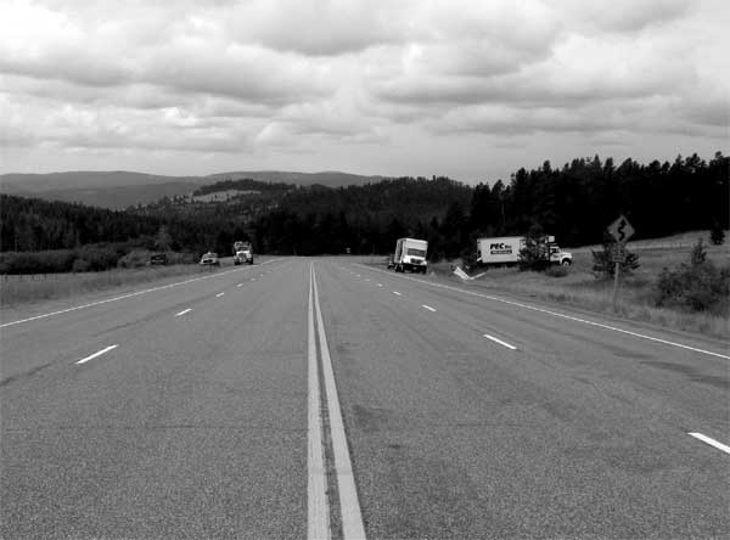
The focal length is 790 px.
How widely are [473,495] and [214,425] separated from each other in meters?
3.24

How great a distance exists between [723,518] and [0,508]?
4849mm

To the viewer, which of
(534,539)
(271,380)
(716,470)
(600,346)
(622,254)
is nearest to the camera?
(534,539)

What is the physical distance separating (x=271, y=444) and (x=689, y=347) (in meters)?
11.9

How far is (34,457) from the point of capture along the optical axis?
6.57 meters

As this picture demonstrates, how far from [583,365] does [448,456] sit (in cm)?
660

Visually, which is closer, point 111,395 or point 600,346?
point 111,395

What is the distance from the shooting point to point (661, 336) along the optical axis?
1856 centimetres

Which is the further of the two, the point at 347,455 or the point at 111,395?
the point at 111,395

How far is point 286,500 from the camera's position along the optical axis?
5.47m

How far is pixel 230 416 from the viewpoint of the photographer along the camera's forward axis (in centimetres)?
833

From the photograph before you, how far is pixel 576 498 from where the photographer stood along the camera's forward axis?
5.60 meters

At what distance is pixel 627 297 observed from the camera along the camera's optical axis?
46.0 metres

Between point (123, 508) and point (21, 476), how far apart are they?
127cm

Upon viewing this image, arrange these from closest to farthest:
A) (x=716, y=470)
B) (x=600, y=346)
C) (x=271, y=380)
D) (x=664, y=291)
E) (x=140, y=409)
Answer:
(x=716, y=470)
(x=140, y=409)
(x=271, y=380)
(x=600, y=346)
(x=664, y=291)

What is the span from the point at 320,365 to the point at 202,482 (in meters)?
6.46

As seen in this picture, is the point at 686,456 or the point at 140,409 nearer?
the point at 686,456

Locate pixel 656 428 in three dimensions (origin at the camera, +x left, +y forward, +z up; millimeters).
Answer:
(-2951, 7961, -1608)

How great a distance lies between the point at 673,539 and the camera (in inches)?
191

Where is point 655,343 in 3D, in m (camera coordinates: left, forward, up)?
(-6.15, 16.66, -1.56)

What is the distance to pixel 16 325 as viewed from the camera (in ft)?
64.5

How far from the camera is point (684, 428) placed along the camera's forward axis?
7.99 metres

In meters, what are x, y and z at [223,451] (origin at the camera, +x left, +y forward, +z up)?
(1.23, 6.80, -1.57)
